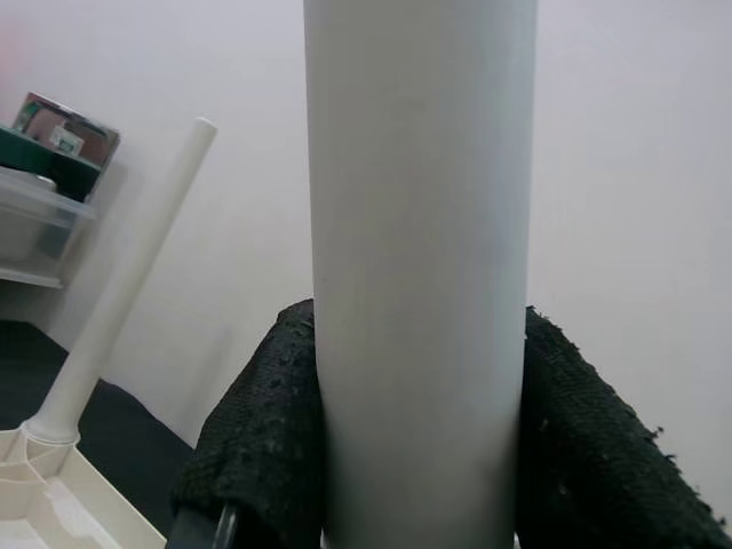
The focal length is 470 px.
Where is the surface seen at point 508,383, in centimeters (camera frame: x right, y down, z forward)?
(1.9, 1.5, 6.5)

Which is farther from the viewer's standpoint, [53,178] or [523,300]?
[53,178]

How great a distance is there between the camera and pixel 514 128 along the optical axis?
0.201 feet

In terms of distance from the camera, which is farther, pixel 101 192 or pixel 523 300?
pixel 101 192

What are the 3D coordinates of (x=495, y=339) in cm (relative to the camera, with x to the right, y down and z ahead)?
(1.7, 0.8, 6.2)

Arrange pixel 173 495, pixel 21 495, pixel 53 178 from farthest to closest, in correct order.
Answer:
pixel 53 178 → pixel 21 495 → pixel 173 495

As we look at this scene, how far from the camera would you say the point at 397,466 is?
0.062m

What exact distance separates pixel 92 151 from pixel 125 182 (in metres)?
0.072

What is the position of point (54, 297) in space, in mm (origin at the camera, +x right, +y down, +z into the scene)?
(-543, 38, 803)

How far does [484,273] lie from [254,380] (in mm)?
35

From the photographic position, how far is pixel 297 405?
0.208 ft

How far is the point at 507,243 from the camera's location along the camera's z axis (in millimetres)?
63

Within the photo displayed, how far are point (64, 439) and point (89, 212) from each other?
0.462m

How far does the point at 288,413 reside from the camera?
0.062 meters

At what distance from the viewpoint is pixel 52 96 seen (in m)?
0.862

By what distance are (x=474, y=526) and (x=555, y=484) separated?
0.013 metres

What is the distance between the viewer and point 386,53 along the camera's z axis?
56 mm

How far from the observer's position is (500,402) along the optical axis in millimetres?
64

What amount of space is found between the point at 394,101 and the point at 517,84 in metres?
0.017

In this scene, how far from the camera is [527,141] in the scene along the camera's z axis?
6.4 centimetres

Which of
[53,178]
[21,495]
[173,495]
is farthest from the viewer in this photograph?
[53,178]

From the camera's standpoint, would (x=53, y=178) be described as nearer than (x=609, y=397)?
No

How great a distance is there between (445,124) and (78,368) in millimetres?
527
